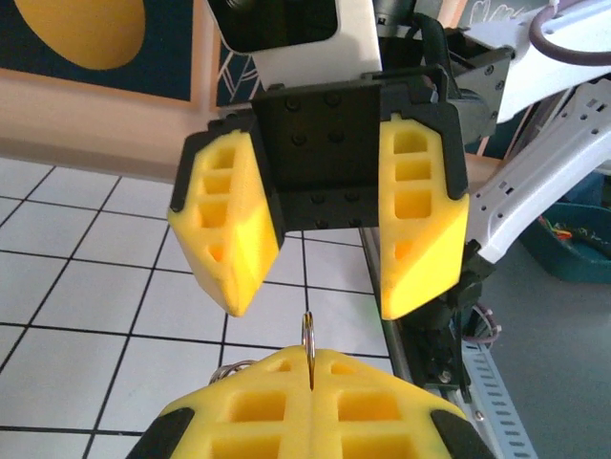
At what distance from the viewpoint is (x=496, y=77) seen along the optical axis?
0.775 feet

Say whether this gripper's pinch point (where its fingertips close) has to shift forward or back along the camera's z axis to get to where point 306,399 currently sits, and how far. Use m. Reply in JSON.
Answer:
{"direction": "back", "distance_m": 0.026}

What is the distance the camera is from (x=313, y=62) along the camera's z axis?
14.7cm

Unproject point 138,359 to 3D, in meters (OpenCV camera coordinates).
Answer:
(-0.170, 0.131, 0.387)

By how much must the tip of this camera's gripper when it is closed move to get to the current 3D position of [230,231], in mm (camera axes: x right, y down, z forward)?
(-24, -34, 22)

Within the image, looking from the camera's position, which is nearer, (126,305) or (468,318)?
(126,305)

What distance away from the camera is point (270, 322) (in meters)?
0.46

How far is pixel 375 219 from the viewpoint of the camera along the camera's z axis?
0.18m

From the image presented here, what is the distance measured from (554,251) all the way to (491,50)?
20.33 inches

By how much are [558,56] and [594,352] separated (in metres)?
0.48

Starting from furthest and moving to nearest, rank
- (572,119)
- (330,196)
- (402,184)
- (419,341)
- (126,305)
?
(419,341) → (126,305) → (572,119) → (330,196) → (402,184)

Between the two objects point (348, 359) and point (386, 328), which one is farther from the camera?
point (386, 328)

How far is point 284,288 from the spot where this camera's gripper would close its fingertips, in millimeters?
415

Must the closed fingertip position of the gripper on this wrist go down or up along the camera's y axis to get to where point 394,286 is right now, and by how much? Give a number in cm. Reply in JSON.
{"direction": "up", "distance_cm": 2.0}

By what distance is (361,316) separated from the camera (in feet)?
1.63

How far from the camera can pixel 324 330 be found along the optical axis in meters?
0.47

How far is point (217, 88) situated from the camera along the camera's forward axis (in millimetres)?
620

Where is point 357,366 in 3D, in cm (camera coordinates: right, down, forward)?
(1.1, 2.9, 8.0)

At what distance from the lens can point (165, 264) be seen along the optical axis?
0.49m

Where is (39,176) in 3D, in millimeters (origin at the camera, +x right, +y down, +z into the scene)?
(-404, -84, 572)

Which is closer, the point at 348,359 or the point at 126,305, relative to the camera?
the point at 348,359

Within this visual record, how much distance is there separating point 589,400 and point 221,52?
2.305ft

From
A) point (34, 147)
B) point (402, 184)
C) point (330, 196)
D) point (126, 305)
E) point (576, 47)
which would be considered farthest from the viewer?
point (34, 147)

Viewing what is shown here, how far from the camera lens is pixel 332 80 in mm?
154

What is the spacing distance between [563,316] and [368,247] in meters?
0.32

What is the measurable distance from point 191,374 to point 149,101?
18.01 inches

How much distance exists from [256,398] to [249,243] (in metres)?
0.06
